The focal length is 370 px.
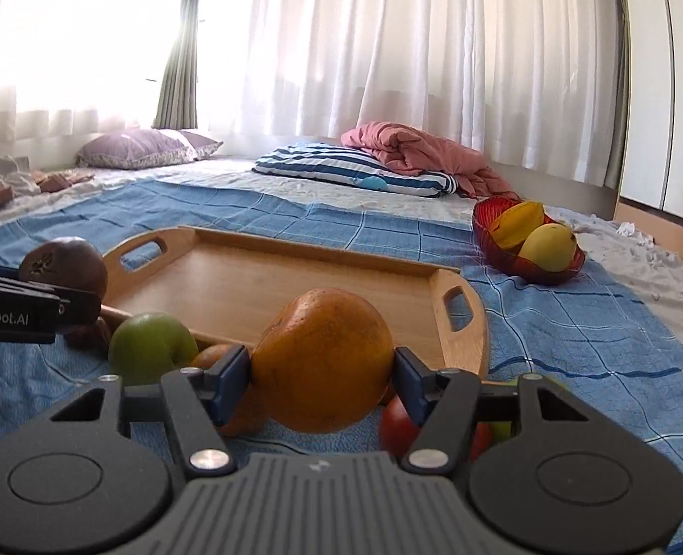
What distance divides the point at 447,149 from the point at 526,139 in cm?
57.9

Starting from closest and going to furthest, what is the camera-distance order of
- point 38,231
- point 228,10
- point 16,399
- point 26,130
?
point 16,399 → point 38,231 → point 26,130 → point 228,10

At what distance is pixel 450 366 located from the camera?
0.275 m

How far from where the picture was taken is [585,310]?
0.423m

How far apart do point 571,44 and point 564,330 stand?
5.895 ft

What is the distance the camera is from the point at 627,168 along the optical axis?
128.8cm

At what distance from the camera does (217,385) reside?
98 mm

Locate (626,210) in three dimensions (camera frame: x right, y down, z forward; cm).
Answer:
(128.1, -28.0, 130.1)

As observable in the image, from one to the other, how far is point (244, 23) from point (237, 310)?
1831 millimetres

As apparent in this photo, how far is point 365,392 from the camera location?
0.121 metres

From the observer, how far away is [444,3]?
4.628 ft

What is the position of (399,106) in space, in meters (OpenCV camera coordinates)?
(0.283, -0.806, 1.641)

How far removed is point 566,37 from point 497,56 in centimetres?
42.4

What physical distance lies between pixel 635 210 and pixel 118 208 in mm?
1794

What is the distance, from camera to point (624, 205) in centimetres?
131.8

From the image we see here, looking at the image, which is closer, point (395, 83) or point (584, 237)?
point (584, 237)

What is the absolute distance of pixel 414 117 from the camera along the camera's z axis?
1.634 m

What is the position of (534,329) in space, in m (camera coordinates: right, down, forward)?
(0.197, 0.054, 0.345)

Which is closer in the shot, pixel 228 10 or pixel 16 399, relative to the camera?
pixel 16 399

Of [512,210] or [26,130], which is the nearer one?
[512,210]

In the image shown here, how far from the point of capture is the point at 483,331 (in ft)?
0.920

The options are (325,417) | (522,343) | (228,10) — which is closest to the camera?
(325,417)

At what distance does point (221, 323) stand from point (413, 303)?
0.195 m
